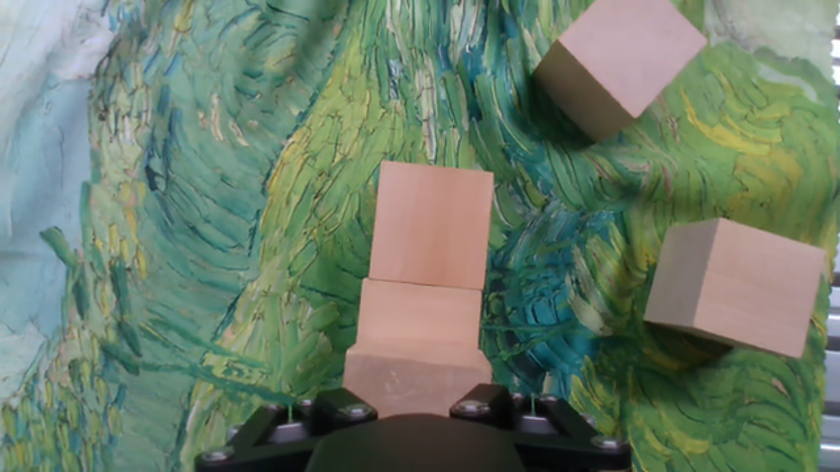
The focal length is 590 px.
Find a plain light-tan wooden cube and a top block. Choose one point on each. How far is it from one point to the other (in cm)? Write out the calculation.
Plain light-tan wooden cube: pixel (736, 279), depth ≈ 30.5 cm
Top block: pixel (433, 198), depth ≈ 29.8 cm
Difference across the image ≈ 16.1 cm
Depth difference = 30.5 - 29.8 = 0.7 cm
Distance = sqrt(difference across the image^2 + depth difference^2) = sqrt(16.1^2 + 0.7^2) = 16.1 cm
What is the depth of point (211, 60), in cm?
35.0
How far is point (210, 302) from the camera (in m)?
0.34
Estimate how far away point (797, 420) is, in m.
0.36
